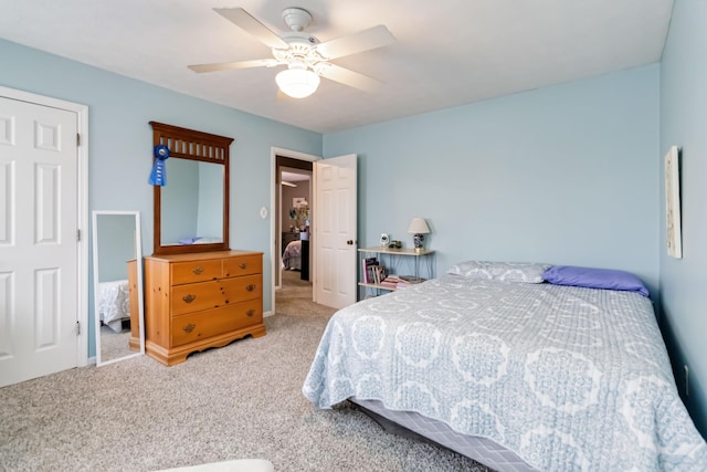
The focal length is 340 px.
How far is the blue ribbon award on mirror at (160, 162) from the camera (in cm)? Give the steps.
Edge pixels: (161, 143), (157, 186)
Physical size ≈ 39.4 cm
Apparent size = √((161 − 157)² + (186 − 143)²) = 43 px
Depth = focal length × physical size ÷ apparent size = 340 × 39.4 ÷ 43 = 311.5 cm
